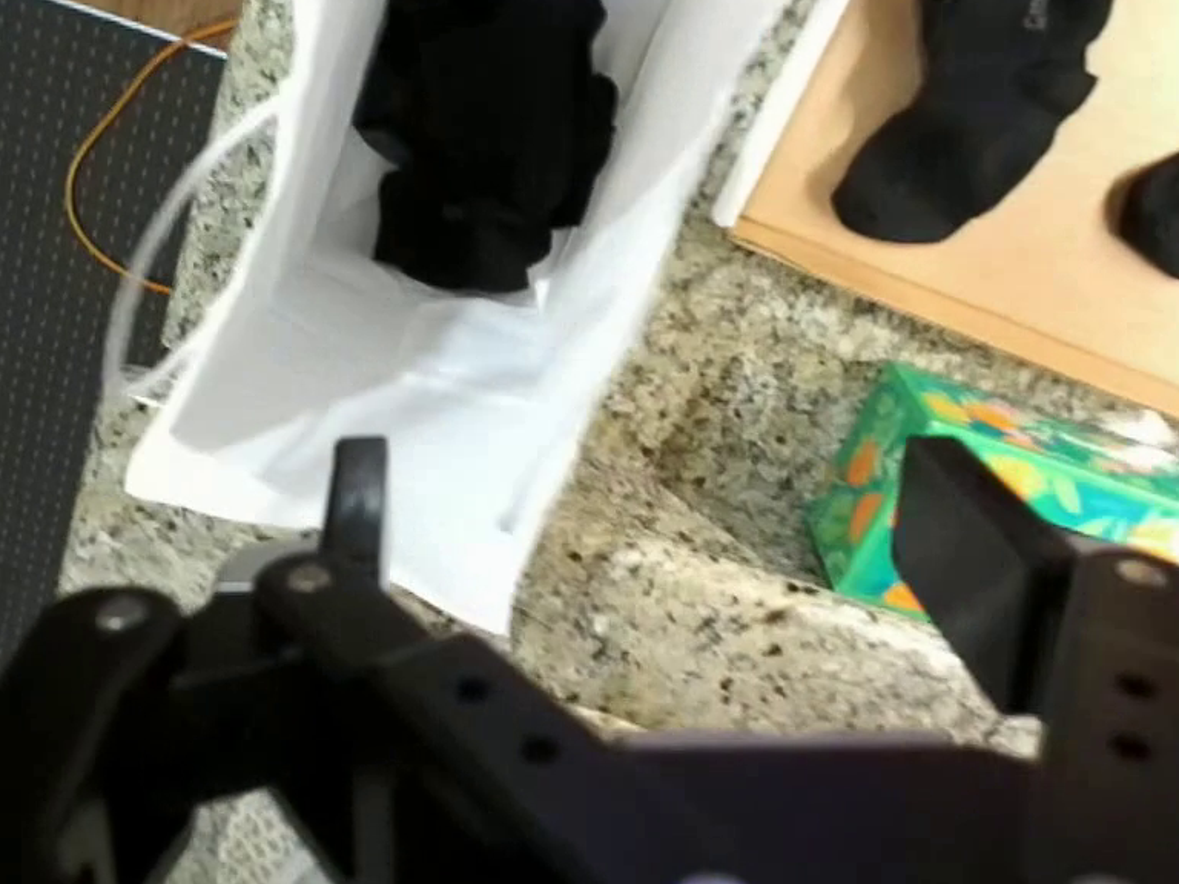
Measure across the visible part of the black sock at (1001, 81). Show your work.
Real size ≈ 8.7 cm
Opposite edges: (921, 49), (1074, 111)
Size in the image = sqrt((1074 - 921)^2 + (111 - 49)^2) = 165 px
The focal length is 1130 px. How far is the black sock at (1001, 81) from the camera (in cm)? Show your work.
Distance = focal length * real size / size in the image = 1130 * 8.7 / 165 = 59.6 cm
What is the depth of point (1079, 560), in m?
0.128
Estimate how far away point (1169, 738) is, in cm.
8.8
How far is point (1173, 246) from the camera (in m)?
0.641
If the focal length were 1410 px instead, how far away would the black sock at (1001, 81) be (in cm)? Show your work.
Distance = focal length * real size / size in the image = 1410 * 8.7 / 165 = 74.3 cm
